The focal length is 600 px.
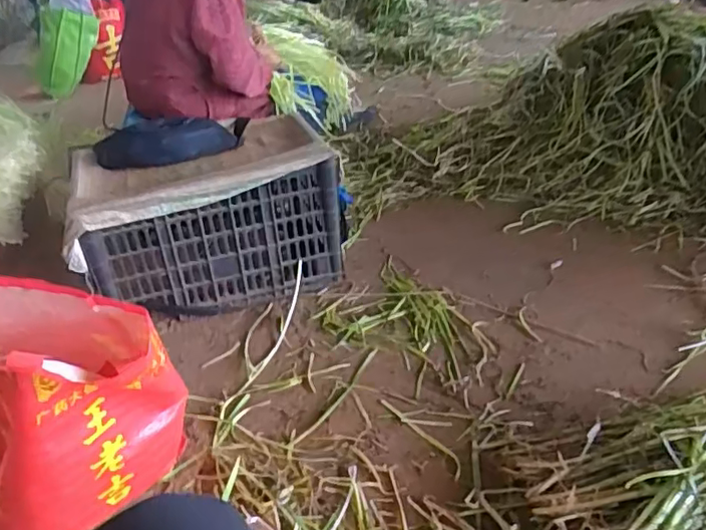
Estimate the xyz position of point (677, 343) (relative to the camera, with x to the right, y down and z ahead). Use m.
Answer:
(0.572, 0.139, 1.105)

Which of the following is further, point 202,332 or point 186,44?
point 186,44

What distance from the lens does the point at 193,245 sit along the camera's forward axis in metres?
1.160

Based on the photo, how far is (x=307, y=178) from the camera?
1.174 m

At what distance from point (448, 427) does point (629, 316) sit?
18.17 inches

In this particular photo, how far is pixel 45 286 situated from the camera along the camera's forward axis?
26.37 inches

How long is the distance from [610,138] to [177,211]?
117.7 centimetres

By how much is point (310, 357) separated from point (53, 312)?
0.491 m

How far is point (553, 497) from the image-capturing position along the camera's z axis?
79.4 centimetres

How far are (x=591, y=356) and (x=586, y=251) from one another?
1.232 feet

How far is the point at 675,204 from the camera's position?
1525 millimetres

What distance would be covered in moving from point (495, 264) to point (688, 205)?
0.519m

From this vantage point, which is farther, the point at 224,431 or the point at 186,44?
the point at 186,44

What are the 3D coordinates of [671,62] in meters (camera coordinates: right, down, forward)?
(0.810, -0.516, 1.595)

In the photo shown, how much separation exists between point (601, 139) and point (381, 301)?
85.1 centimetres

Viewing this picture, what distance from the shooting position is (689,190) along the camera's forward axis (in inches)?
60.47

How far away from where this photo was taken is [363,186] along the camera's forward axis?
69.53 inches

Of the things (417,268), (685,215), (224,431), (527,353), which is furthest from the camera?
(685,215)

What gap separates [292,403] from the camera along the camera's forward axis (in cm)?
100.1

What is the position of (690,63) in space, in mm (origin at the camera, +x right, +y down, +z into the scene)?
(844, -505, 1572)

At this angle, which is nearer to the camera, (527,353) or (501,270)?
(527,353)

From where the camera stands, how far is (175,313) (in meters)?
1.202

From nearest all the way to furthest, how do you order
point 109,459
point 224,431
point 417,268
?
point 109,459 < point 224,431 < point 417,268
